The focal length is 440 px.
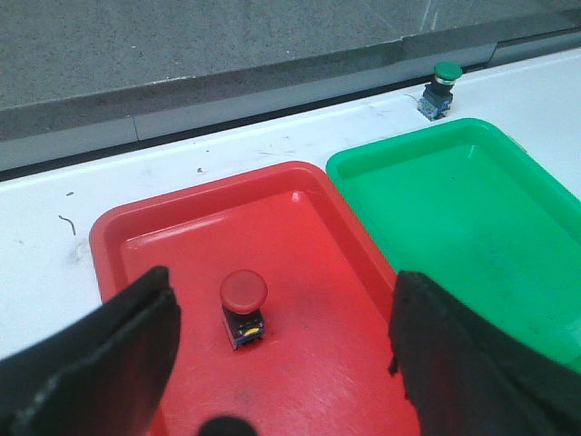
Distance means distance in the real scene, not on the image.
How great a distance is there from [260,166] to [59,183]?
0.234 meters

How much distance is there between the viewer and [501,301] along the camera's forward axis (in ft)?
1.501

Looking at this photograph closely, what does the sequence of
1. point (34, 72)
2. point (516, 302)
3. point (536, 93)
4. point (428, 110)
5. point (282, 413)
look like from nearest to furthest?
point (282, 413) < point (516, 302) < point (34, 72) < point (428, 110) < point (536, 93)

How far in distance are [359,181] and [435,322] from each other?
471 mm

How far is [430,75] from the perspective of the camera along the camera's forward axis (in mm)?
718

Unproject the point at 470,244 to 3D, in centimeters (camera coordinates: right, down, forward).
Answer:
(20.2, 5.3, 50.3)

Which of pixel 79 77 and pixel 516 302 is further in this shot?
pixel 79 77

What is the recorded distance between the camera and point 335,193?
1.643 ft

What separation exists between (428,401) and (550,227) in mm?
516

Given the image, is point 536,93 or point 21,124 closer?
point 21,124

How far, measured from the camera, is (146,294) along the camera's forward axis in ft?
0.307

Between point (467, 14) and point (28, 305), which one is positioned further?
point (467, 14)

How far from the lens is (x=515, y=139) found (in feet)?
2.079

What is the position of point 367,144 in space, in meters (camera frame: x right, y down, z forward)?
(0.096, -0.067, 0.563)

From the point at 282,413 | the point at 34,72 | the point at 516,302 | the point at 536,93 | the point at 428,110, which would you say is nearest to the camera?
the point at 282,413

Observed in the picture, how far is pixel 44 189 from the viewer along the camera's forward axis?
511mm

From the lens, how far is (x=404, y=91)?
695 mm

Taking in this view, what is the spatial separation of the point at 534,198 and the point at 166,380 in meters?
0.562

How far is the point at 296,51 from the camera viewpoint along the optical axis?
0.570 m

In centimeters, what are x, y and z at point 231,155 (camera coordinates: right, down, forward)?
(-7.7, -5.4, 57.1)

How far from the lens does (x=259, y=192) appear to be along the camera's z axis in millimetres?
515

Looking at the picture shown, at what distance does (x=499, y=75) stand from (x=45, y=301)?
2.375 ft

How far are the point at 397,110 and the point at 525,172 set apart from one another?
0.193m
